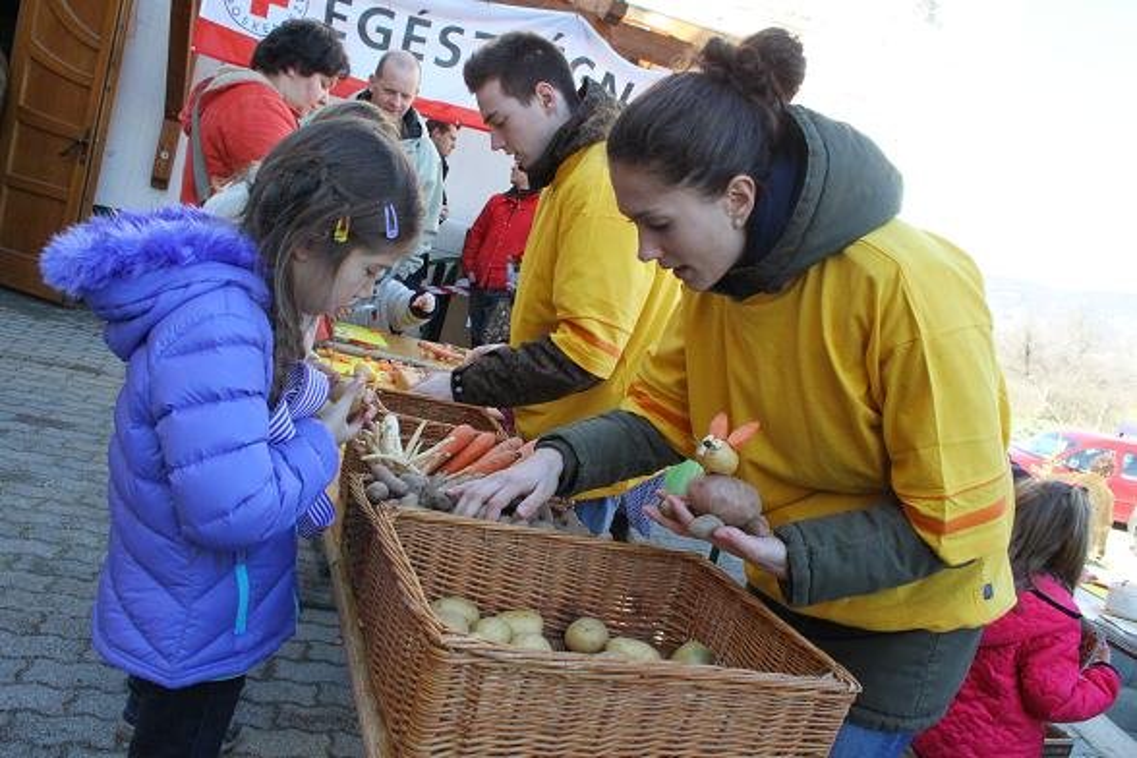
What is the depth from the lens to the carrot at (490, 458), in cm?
229.9
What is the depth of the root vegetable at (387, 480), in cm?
197.4
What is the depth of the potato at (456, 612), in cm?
165.8
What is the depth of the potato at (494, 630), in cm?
160.8
